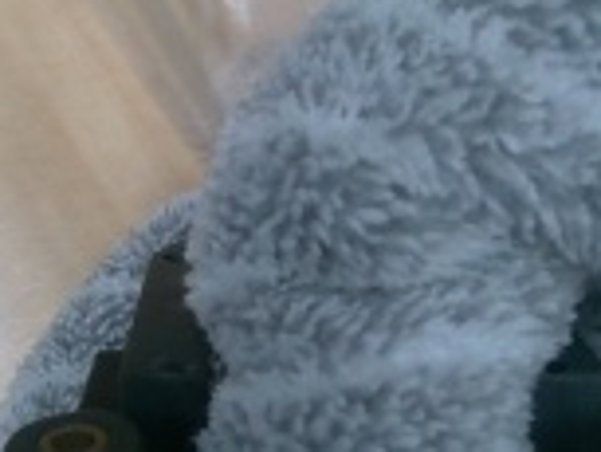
Which is nearer to us in this shot, point x=45, y=210 or point x=276, y=159?
(a) point x=45, y=210 (b) point x=276, y=159
(b)
Which is nearer to us in this shot, point x=206, y=100 or point x=327, y=355?
(a) point x=327, y=355 (b) point x=206, y=100
(a)
What distance is there between point x=206, y=100 and the bunched grey fluffy cloth at x=516, y=296?
(a) 291 mm (b) 151 mm (c) 41 mm (d) 78 mm
(d)
In this picture, how far from the camera is point x=394, y=233?
(a) 36 mm (b) 73 mm
(b)
Tell me how far into the scene the bunched grey fluffy cloth at x=516, y=296 sits, measured from the camera.
(a) 325 mm (b) 154 mm (c) 35 mm (d) 73 mm
(d)
Camera-to-point x=434, y=300 range?
(a) 72 mm (b) 148 mm (c) 50 mm (d) 104 mm
(a)
